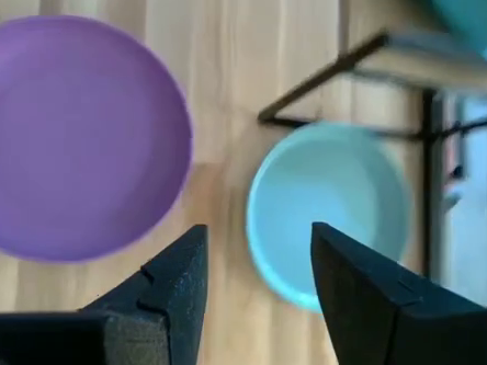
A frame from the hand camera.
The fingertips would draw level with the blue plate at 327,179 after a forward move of ten inches.
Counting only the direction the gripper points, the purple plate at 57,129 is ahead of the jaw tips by eight inches.
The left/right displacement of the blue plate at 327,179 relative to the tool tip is four inches to the right.
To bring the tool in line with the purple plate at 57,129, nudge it left.
